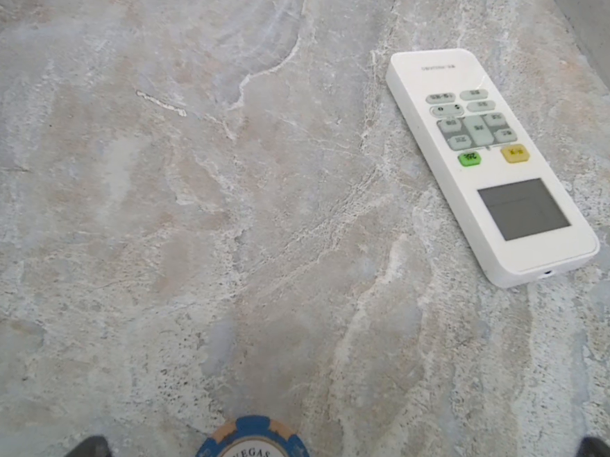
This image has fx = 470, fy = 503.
If this photo were flipped top-to-bottom, on which side of centre would the white remote control be: left or right?
=> Right
Stitching this image onto the right end of a panorama, would the white remote control sit nearer the stitch line than the far edge?
=> No
